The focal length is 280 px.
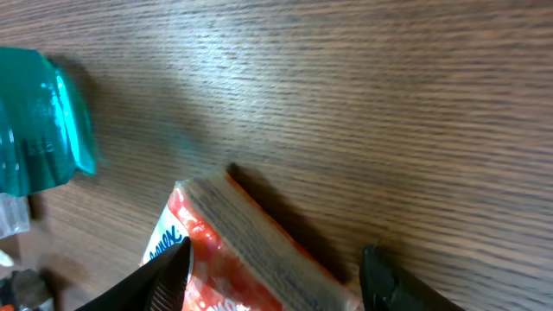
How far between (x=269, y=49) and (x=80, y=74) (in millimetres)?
113

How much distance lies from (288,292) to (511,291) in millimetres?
64

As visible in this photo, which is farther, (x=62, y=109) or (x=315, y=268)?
(x=62, y=109)

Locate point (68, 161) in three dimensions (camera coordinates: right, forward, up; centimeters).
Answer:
(-11.5, 15.6, -0.4)

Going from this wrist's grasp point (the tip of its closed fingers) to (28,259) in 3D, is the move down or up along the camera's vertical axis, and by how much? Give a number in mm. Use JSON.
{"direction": "down", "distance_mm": 53}

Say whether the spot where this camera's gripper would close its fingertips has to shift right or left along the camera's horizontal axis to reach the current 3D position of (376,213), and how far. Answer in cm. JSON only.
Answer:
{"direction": "right", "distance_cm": 3.4}

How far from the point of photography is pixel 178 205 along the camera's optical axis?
0.098 metres

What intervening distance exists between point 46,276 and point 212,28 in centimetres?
24.5

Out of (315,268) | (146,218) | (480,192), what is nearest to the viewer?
(480,192)

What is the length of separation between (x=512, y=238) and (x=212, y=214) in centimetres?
8.9

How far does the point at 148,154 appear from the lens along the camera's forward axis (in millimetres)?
137

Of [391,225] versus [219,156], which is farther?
[219,156]

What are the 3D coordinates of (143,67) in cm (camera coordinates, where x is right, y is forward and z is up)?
(-5.9, 12.6, 3.9)

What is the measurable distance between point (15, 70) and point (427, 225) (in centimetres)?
19.2

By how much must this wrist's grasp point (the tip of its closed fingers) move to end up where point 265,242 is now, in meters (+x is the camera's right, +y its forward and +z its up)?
(-0.003, 0.002, 0.005)

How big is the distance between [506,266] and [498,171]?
2.8 centimetres

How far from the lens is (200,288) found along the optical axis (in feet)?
0.315

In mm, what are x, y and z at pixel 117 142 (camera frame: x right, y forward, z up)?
(-82, 146, 6)

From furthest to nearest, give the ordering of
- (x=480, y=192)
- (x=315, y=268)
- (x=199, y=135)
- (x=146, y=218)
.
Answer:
(x=146, y=218)
(x=199, y=135)
(x=315, y=268)
(x=480, y=192)

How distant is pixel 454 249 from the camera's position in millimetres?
84

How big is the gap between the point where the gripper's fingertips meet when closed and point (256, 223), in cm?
1.3

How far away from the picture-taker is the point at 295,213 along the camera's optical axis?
0.106m

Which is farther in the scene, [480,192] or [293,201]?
[293,201]

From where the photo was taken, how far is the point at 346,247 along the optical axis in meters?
0.100

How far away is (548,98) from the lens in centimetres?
6.8

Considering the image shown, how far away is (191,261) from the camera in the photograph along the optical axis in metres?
0.097

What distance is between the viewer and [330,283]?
0.096 m
